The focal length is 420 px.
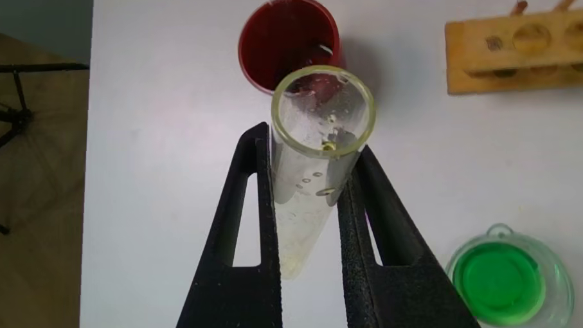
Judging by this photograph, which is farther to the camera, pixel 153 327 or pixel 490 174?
pixel 153 327

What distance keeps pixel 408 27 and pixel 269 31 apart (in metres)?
0.14

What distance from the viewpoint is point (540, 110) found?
0.36 m

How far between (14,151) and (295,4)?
5.084ft

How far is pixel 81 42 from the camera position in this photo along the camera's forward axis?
900mm

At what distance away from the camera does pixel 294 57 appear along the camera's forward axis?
419mm

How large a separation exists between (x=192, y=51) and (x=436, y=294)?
0.42 meters

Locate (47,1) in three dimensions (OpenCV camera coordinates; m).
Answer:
(-0.417, -0.278, 0.674)

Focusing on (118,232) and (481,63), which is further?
(118,232)

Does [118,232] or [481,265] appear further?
[118,232]

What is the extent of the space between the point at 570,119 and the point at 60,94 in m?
1.54

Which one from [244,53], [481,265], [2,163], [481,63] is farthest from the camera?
[2,163]

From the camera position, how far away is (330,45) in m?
0.37

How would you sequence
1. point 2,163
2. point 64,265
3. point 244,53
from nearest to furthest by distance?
point 244,53
point 64,265
point 2,163

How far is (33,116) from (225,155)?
1.38m

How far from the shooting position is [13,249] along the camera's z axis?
4.715 feet

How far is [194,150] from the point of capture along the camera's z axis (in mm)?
440

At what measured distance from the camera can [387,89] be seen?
39.7 cm

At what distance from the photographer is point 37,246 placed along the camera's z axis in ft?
4.61

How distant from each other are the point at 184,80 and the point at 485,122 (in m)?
0.30

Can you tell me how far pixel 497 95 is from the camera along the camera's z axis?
0.37m

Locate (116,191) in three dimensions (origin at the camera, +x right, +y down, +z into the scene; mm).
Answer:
(-199, 32, 460)

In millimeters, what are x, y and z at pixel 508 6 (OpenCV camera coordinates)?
(193, -140, 375)
